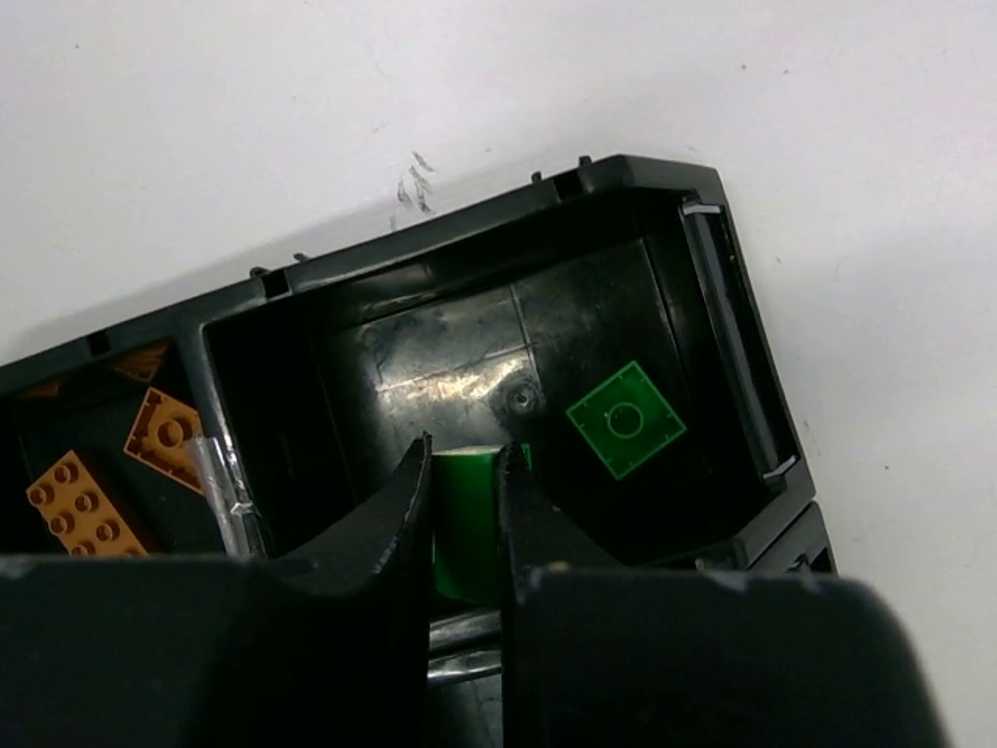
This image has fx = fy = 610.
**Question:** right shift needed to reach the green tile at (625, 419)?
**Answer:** yes

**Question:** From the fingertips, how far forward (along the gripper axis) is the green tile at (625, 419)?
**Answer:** around 4.8 centimetres

